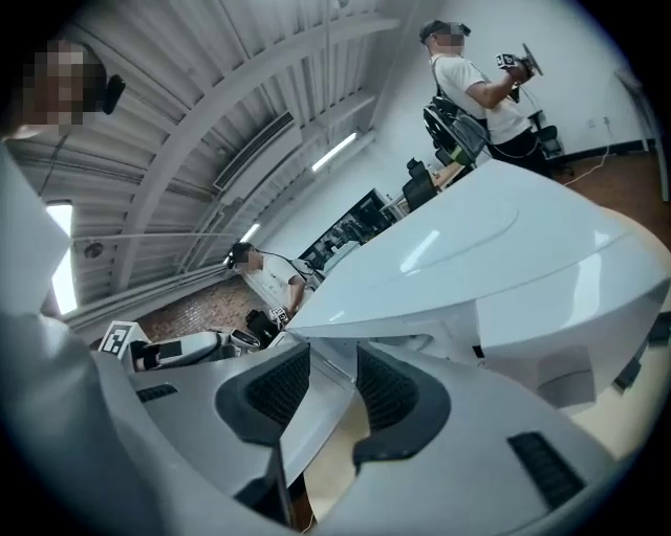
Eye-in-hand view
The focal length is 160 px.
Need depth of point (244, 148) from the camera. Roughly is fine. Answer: Depth: 1.7 metres.
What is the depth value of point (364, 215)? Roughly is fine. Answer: 4.0 metres, roughly.
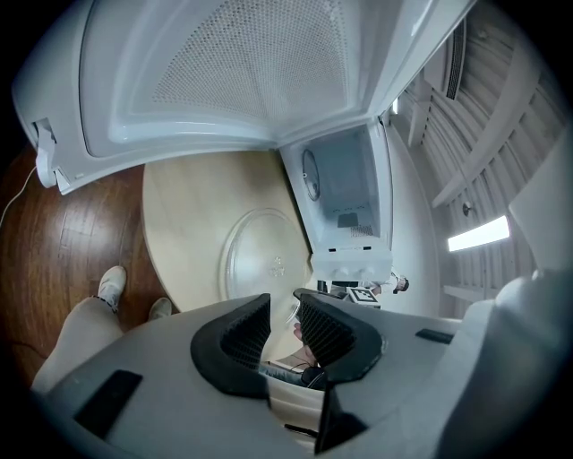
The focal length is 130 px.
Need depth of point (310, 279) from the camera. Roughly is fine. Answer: Depth: 0.5 metres.
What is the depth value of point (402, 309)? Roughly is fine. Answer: 2.1 metres, roughly.
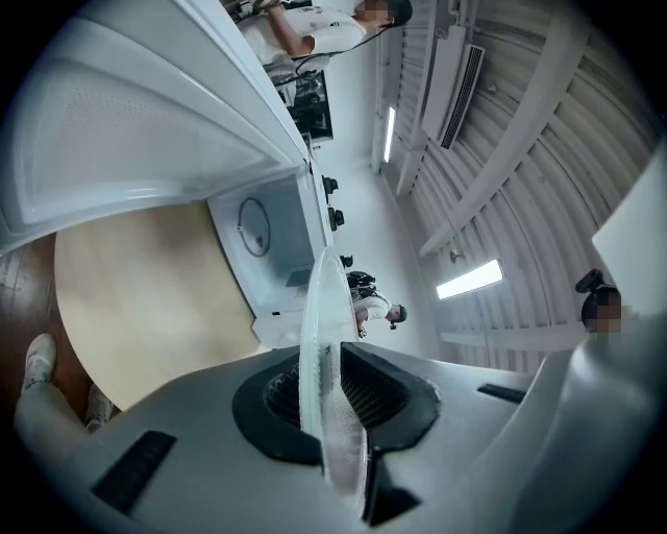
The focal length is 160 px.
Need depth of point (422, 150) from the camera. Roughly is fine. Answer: Depth: 2.5 metres.
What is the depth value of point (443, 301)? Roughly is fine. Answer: 2.8 metres, roughly.
